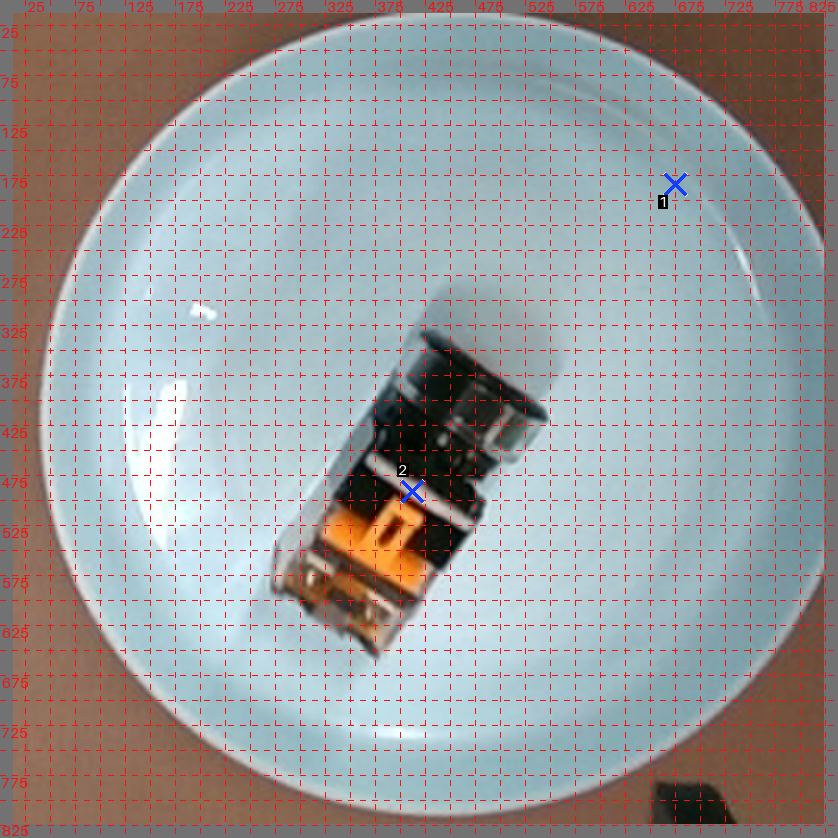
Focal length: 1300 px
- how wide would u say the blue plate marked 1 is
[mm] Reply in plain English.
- The real width of the blue plate marked 1 is roughly 186 millimeters.
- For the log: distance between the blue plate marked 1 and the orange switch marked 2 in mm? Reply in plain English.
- A string stretched from the blue plate marked 1 to the orange switch marked 2 would measure 93 millimeters.
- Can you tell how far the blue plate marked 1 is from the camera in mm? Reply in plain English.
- In camera coordinates, the blue plate marked 1 has a depth of 294 millimeters.
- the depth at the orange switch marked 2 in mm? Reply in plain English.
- Seen from the camera, the orange switch marked 2 lies at a depth of 274 millimeters.
